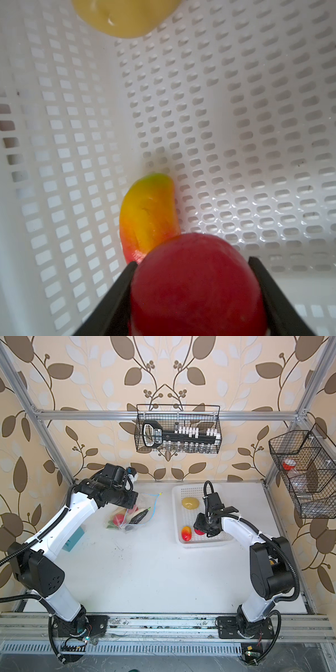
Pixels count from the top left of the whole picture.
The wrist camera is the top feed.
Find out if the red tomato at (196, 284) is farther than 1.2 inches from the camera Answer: Yes
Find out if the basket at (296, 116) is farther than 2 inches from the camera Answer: Yes
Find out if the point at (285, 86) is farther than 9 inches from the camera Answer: No
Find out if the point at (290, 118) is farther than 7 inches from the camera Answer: No
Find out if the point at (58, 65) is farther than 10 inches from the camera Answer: No
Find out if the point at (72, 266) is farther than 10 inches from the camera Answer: No
